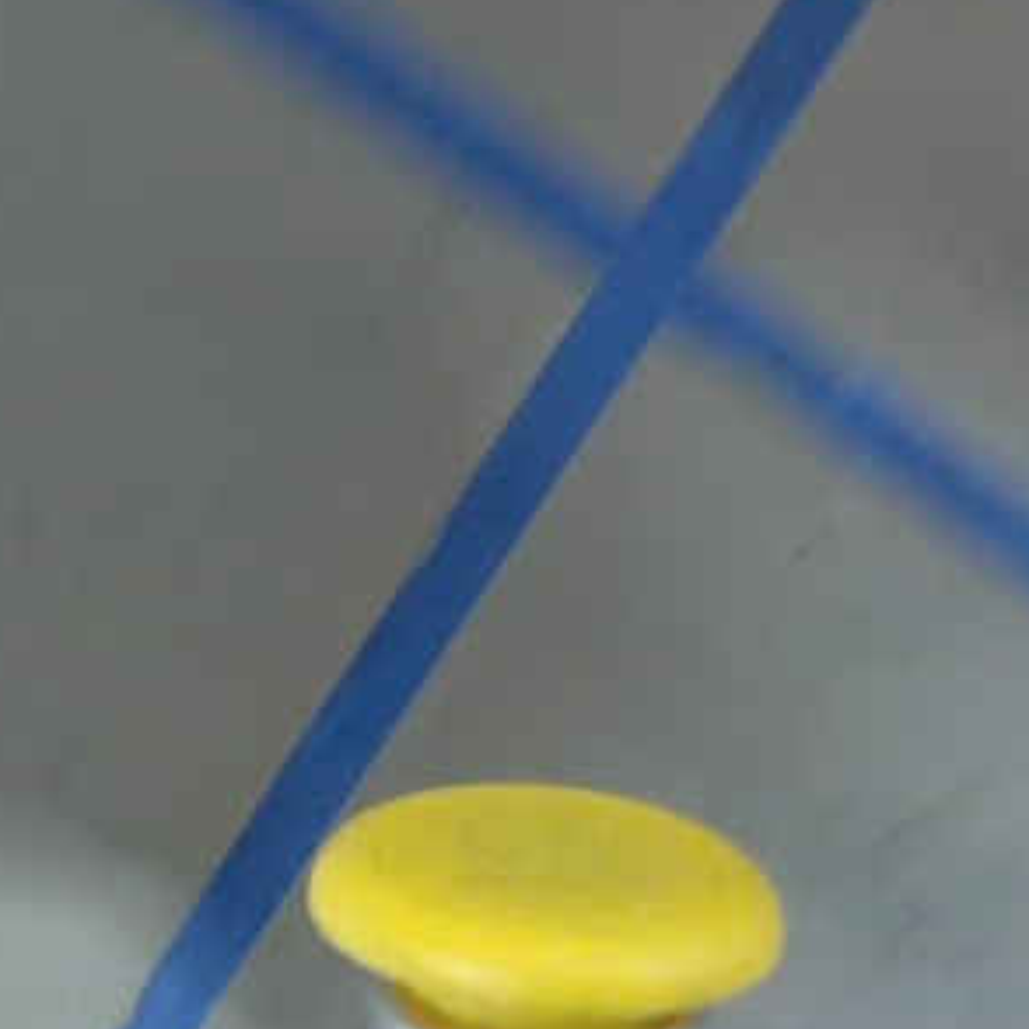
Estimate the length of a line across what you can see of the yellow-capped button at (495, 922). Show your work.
Physical size: about 3.8 cm
Endpoints: (316, 922), (782, 922)
Apparent size = 782 - 316 = 466 px
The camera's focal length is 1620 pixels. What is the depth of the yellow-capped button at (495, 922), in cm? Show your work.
Distance = focal length * physical size / apparent size = 1620 * 3.8 / 466 = 13.2 cm
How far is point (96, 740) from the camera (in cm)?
22.0
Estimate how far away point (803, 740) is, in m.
0.227
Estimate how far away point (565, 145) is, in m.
0.214
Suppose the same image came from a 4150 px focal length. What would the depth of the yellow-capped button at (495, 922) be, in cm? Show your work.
Distance = focal length * physical size / apparent size = 4150 * 3.8 / 466 = 33.8 cm
